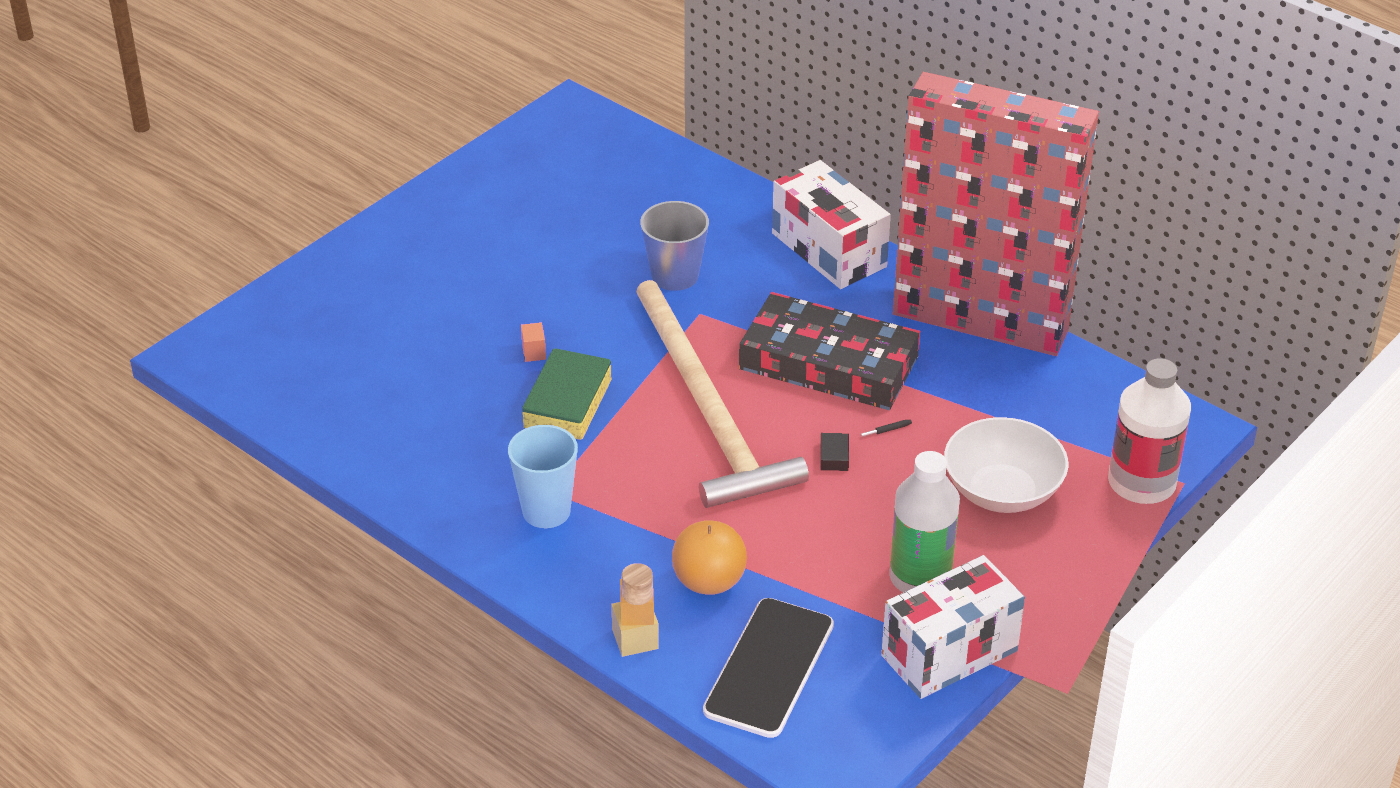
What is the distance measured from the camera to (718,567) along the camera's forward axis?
7.478ft

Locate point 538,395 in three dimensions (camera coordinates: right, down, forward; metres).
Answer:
(-0.169, 0.002, 2.493)

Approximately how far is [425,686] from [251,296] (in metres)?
0.709

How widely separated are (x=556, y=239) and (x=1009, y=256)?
0.539 m

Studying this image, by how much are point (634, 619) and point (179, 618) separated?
119.2 cm

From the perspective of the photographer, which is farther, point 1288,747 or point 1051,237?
point 1051,237

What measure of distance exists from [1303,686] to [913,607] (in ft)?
1.174

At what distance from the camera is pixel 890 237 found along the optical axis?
3093 mm

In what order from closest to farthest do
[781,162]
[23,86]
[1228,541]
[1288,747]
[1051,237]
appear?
[1228,541], [1288,747], [1051,237], [781,162], [23,86]

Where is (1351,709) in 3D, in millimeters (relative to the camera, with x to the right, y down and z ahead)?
(642, 311, 2342)

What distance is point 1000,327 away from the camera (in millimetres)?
2588

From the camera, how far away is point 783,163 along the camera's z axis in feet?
10.359

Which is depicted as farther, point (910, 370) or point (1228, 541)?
point (910, 370)

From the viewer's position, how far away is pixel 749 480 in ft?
7.893

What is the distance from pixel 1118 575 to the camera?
2342 mm

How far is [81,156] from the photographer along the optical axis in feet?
13.174

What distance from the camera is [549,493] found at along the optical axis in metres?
2.349
